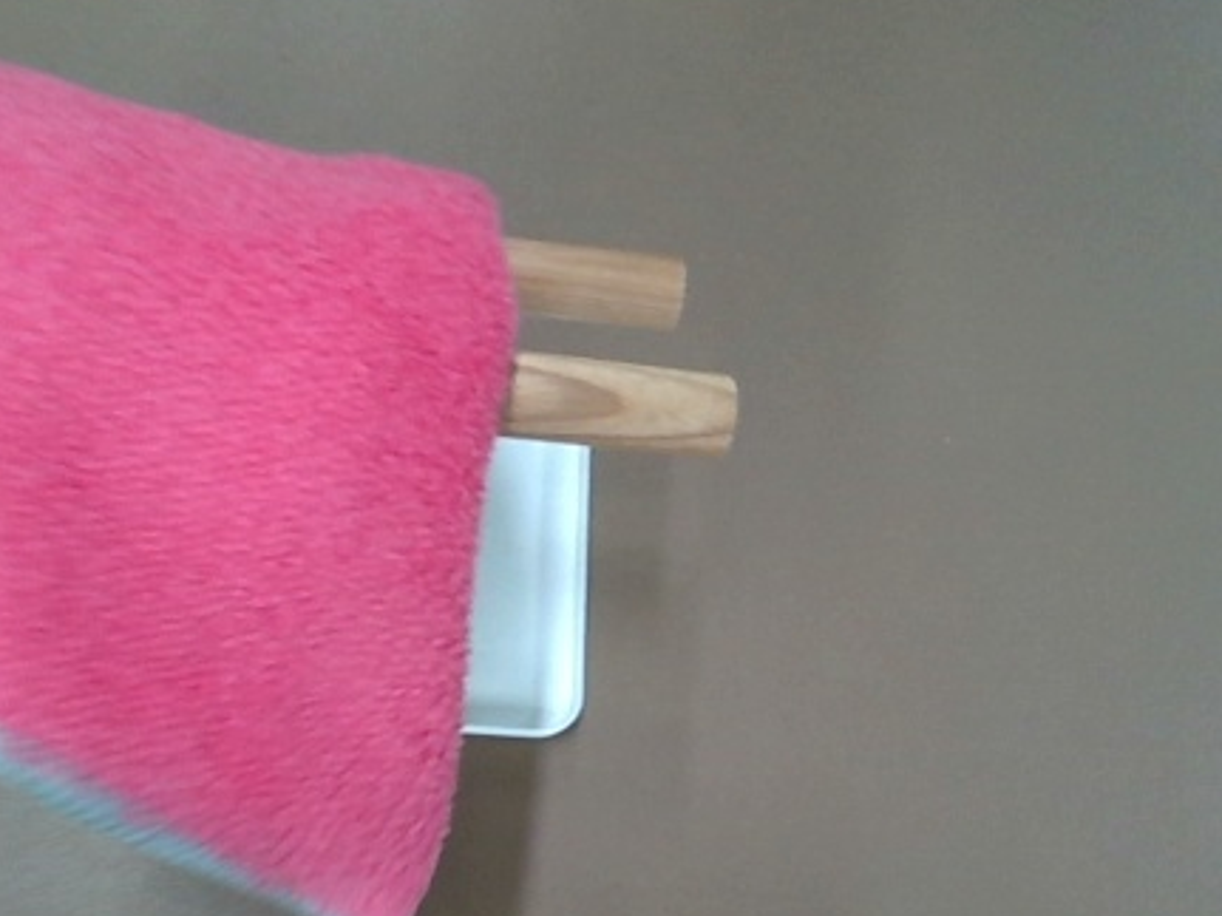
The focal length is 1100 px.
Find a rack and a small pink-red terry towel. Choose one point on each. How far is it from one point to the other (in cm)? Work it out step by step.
Rack: at (628, 406), depth: about 17.0 cm
Small pink-red terry towel: at (165, 480), depth: about 15.6 cm
Gap across the image: about 6.8 cm
Depth gap = 17.0 - 15.6 = 1.4 cm
Straight-line distance = sqrt(gap across the image^2 + depth gap^2) = sqrt(6.8^2 + 1.4^2) = 6.9 cm
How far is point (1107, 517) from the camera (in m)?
0.328
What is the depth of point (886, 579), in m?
0.310
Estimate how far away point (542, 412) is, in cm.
17.0
